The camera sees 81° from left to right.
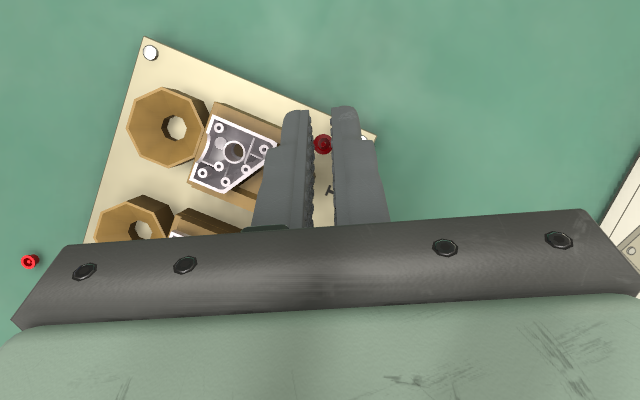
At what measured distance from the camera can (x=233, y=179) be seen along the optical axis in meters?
0.19

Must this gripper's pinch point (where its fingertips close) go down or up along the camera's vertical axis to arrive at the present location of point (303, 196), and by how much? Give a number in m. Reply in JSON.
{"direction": "down", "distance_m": 0.029}

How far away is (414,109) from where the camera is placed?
0.21 meters

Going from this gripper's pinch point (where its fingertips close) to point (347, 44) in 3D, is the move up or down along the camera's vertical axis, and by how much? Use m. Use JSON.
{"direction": "up", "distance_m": 0.053}

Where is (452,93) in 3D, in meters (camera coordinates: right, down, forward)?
(0.072, -0.058, 0.206)

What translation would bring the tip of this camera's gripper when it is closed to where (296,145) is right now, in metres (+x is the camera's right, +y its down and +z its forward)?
(-0.009, 0.011, -0.030)

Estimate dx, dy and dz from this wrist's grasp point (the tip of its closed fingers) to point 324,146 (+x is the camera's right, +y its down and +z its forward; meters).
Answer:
(0.001, 0.007, 0.005)

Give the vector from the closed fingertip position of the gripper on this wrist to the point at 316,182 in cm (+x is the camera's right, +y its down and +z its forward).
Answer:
(-0.3, 2.0, 4.8)

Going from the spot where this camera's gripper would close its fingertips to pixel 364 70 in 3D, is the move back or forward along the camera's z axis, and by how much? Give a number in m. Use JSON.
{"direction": "forward", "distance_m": 0.044}

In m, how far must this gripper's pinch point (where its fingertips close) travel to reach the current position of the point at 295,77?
0.06

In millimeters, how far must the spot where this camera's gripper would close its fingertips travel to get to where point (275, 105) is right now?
52

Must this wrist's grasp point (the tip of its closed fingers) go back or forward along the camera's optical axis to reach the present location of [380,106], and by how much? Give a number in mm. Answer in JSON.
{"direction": "forward", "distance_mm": 47}

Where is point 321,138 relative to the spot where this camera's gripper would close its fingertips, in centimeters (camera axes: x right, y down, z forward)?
(0.0, 0.3, 0.4)

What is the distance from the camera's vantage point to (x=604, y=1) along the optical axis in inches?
7.62

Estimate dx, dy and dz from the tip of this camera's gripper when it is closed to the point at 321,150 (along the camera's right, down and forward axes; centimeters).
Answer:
(0.0, 0.9, 0.1)

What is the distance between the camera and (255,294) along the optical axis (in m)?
0.07

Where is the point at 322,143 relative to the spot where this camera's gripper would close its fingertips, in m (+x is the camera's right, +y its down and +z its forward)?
(0.000, 0.006, 0.001)
